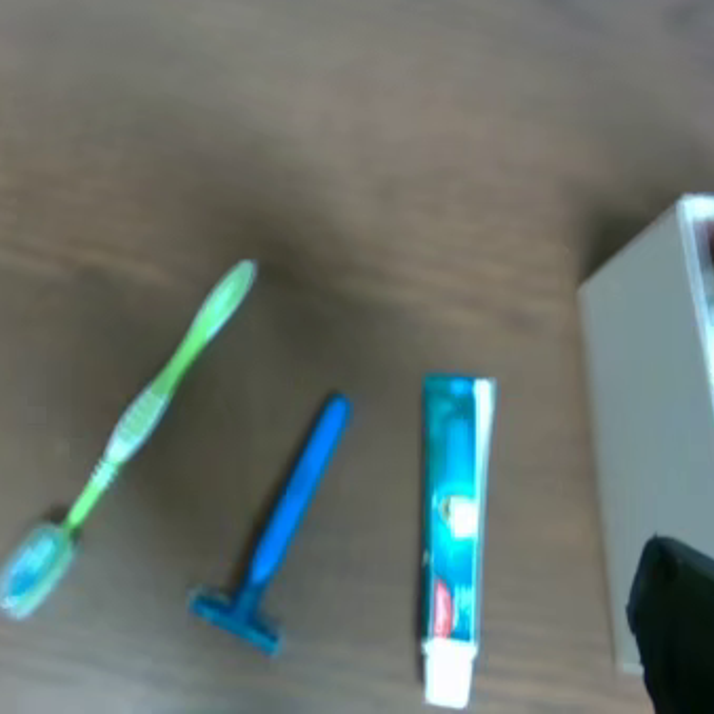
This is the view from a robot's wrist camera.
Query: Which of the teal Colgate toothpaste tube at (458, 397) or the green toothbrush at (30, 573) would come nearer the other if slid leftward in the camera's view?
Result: The teal Colgate toothpaste tube.
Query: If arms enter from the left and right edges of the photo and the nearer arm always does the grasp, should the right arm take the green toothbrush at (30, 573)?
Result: No.
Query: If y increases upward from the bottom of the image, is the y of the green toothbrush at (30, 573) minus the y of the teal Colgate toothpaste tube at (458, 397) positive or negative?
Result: Negative.
